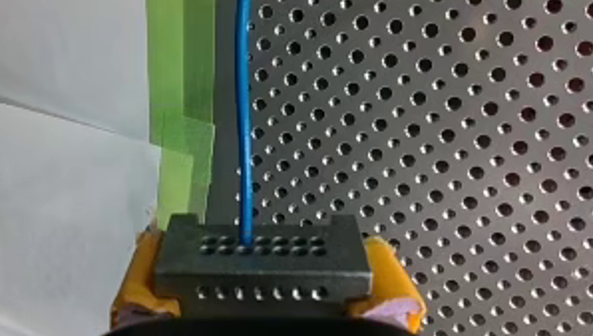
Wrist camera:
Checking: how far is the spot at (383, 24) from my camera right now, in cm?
35.7 cm
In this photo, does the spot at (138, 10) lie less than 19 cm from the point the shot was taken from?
no
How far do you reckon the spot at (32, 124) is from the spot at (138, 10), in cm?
14.0 cm
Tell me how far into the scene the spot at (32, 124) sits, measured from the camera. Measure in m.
0.464 m
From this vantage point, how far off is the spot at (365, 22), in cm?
36.3 cm
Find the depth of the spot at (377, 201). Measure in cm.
39.7 cm
